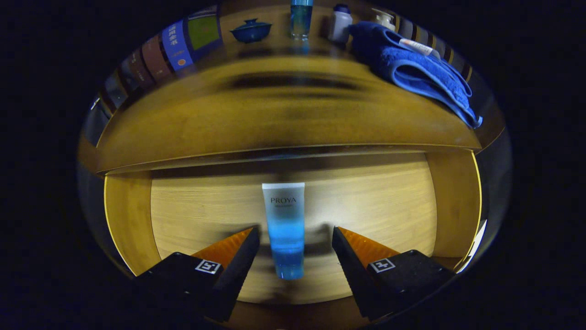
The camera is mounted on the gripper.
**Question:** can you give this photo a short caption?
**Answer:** a robot gripper reaches into an open wooden drawer below a cluttered wooden top.

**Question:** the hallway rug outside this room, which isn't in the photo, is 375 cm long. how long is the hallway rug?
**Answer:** the hallway rug is 375 cm long.

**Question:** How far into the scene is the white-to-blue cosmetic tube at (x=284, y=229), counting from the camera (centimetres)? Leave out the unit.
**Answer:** 11.9

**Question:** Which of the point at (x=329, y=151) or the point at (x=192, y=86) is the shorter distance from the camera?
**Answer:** point at (x=329, y=151)

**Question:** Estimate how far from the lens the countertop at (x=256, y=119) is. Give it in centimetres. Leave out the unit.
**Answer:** 6.8

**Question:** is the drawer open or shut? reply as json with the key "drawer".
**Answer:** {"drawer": "open"}

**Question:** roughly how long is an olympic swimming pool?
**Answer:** an olympic swimming pool is 50 metres long.

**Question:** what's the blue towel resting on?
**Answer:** the blue towel is resting on the wooden surface above the drawer.

